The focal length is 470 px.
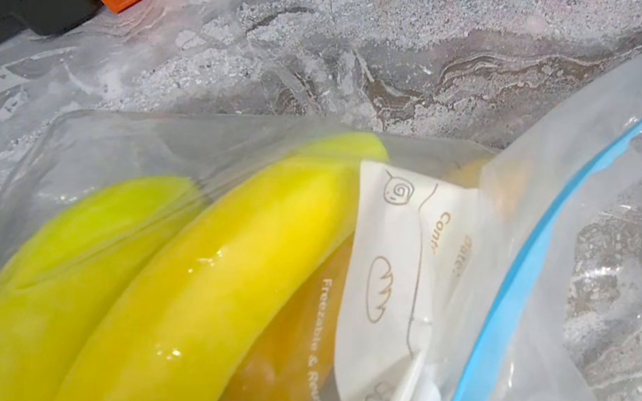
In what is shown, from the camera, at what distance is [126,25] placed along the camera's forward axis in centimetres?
30.4

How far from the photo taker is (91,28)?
1.010ft

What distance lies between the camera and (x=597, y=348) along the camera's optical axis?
0.17m

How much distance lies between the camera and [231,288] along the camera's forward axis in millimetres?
154

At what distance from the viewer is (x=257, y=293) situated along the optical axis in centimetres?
15.4

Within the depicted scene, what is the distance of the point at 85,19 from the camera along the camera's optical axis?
0.30 m

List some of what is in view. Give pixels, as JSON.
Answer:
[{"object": "clear zip-top bag", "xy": [604, 350]}]

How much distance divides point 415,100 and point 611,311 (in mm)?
136

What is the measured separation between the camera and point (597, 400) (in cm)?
16.7

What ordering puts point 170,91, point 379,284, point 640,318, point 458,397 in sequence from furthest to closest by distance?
point 170,91
point 640,318
point 379,284
point 458,397

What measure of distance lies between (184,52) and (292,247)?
0.557 feet

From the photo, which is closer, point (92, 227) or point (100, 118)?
point (92, 227)

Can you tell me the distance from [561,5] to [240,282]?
22.0 cm

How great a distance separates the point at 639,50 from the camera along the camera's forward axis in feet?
0.73

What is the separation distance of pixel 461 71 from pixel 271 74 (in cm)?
10.2

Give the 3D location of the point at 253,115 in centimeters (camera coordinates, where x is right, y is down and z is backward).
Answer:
(-3.1, -4.0, -26.1)

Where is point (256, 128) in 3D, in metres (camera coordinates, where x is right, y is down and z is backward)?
(-0.029, -0.034, -0.256)
